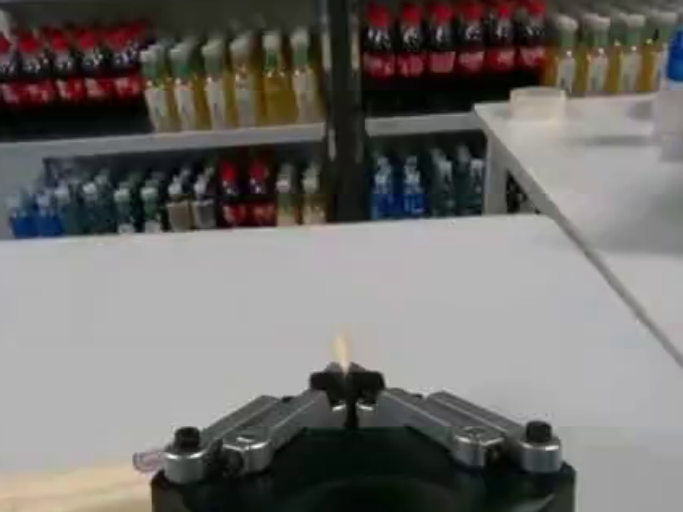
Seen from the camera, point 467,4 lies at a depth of 1348 mm.
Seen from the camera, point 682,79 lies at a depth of 780 mm.
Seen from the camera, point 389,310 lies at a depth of 458 mm.
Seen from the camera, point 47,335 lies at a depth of 451 mm.
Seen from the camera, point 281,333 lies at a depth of 437 mm.
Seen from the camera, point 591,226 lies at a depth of 587 mm.
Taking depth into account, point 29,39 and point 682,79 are 1392 mm apart.
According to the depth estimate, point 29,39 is 1303 mm from the camera.
